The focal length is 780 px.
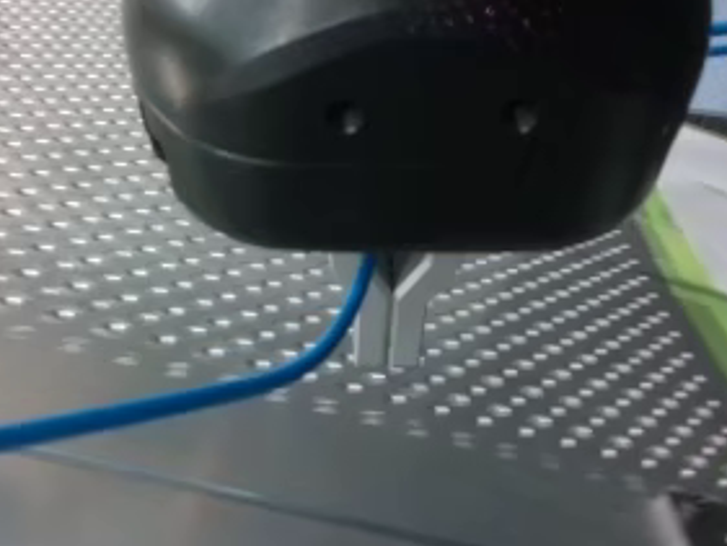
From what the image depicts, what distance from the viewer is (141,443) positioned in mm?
262

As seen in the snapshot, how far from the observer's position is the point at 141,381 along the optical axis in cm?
28.6

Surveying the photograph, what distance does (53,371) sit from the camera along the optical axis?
27.5 centimetres

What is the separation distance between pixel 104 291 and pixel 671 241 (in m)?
0.43

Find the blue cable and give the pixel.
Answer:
(94, 423)

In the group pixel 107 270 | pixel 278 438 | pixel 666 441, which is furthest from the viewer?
pixel 666 441

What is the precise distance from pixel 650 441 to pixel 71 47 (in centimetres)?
42.2

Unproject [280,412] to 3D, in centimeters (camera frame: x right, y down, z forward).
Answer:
(-3.2, 5.4, 29.8)

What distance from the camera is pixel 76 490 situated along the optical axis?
23.8 centimetres

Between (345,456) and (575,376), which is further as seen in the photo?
(575,376)

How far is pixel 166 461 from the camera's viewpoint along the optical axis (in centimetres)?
26.0

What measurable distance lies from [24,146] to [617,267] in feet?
1.19

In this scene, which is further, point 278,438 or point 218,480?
point 278,438

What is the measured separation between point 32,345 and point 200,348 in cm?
6.4

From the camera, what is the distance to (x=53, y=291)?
31.2 centimetres

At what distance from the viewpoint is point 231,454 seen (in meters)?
0.27

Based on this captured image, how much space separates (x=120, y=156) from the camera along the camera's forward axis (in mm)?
419

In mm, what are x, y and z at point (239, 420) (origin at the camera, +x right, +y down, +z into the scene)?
(-46, 55, 287)
